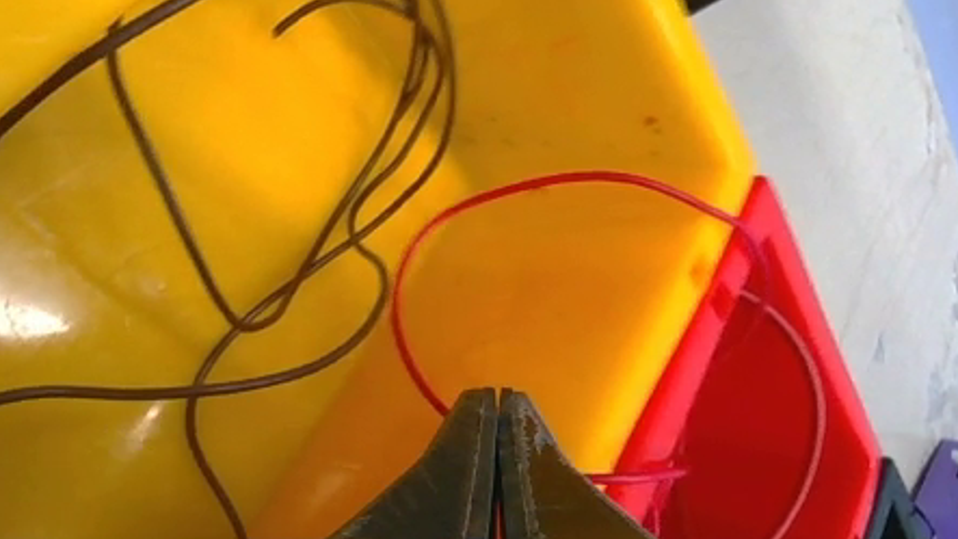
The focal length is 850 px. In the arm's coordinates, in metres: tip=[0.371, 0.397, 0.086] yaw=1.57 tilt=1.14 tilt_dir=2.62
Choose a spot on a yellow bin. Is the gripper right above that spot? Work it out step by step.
Yellow bin: pixel (559, 295)
Spot straight below the gripper: (298, 392)
Gap right in the picture: about 0.035 m
Gap up in the picture: about 0.022 m
Picture right, in the arm's axes = (cos(yaw), sin(yaw)) = (cos(1.57), sin(1.57)) = (0.001, 1.000)
Picture up, in the arm's axes = (-sin(yaw), cos(yaw)) = (-1.000, 0.001)
Move = gap right * picture right + gap up * picture up = 0.035 * (0.001, 1.000) + 0.022 * (-1.000, 0.001) = (-0.022, 0.035) m
New position = tip + move = (0.371, 0.397) + (-0.022, 0.035) = (0.349, 0.432) m
Distance to move = sqrt((-0.022)^2 + 0.035^2) = 0.041 m
Lined up (within 0.02 m)? 0.041 >= 0.02, so no
